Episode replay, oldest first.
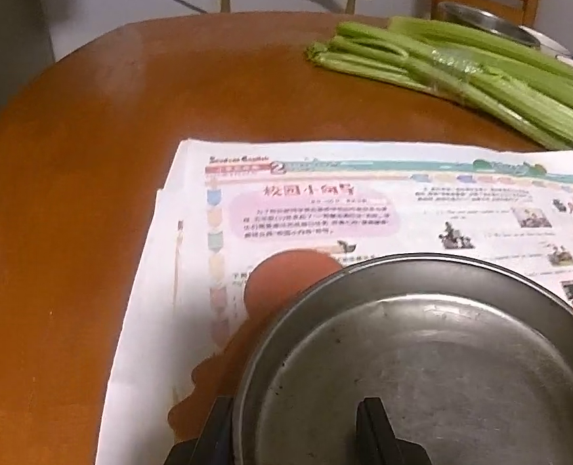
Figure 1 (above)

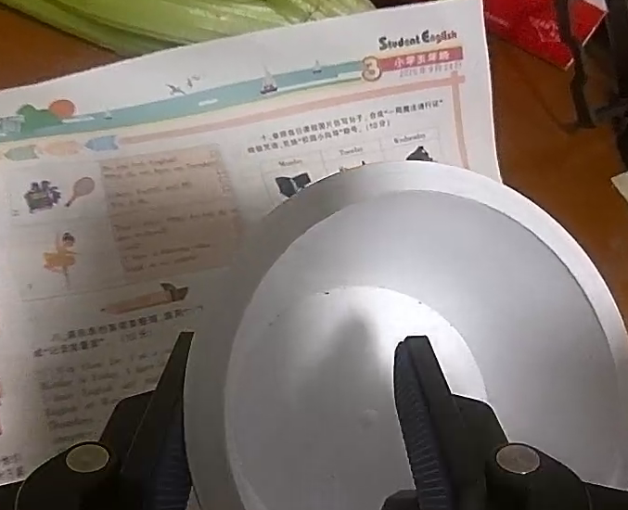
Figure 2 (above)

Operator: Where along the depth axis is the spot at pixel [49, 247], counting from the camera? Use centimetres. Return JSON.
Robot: {"answer_cm": 23}
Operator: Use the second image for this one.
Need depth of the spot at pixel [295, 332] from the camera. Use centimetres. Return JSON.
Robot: {"answer_cm": 15}
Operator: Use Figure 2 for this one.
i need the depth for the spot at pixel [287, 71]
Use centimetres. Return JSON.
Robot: {"answer_cm": 28}
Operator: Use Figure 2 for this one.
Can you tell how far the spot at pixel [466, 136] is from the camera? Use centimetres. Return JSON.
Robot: {"answer_cm": 31}
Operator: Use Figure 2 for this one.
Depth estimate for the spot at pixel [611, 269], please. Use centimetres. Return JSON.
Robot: {"answer_cm": 33}
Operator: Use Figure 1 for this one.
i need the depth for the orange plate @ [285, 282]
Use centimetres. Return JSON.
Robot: {"answer_cm": 22}
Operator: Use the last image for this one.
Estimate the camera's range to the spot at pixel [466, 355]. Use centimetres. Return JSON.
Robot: {"answer_cm": 16}
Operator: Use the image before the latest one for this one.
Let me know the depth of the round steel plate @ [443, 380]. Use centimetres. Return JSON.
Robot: {"answer_cm": 13}
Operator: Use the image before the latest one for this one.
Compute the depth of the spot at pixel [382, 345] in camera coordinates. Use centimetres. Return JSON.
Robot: {"answer_cm": 14}
